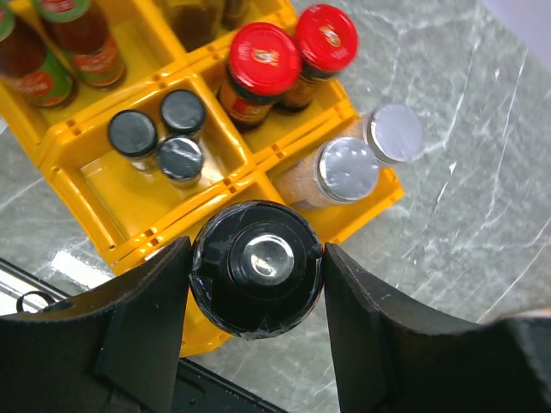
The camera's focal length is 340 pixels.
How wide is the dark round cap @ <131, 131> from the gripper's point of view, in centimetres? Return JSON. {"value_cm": 4.0}
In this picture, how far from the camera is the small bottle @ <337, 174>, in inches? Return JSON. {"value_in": 11.5}
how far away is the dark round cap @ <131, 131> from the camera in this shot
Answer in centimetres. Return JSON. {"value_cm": 28.7}
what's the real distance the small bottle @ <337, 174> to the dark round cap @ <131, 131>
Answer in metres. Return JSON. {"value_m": 0.181}
